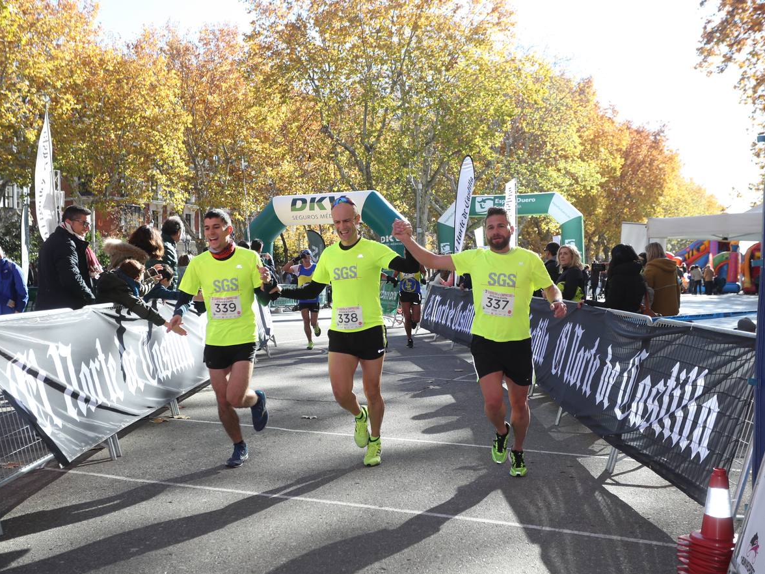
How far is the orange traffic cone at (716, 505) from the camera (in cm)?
261.3
